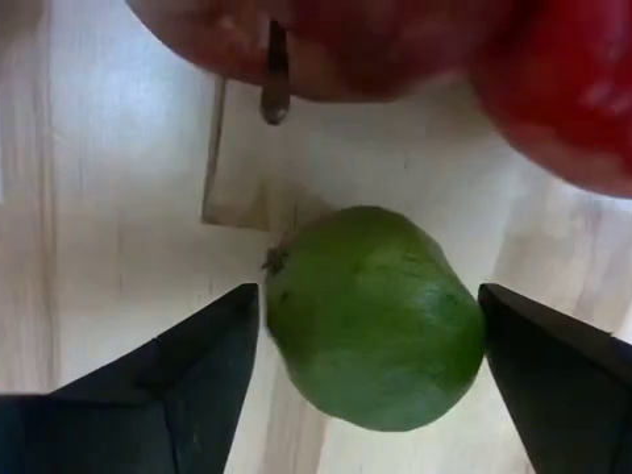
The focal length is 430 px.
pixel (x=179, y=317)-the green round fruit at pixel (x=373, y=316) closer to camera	the green round fruit at pixel (x=373, y=316)
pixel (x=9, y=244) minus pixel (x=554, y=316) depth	2.1 centimeters
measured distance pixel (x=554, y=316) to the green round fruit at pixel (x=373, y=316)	3.7 centimeters
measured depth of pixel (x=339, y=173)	11.3 centimeters
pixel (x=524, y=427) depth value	8.5 centimeters
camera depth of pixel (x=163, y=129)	10.2 centimeters
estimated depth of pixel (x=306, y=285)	9.1 centimeters
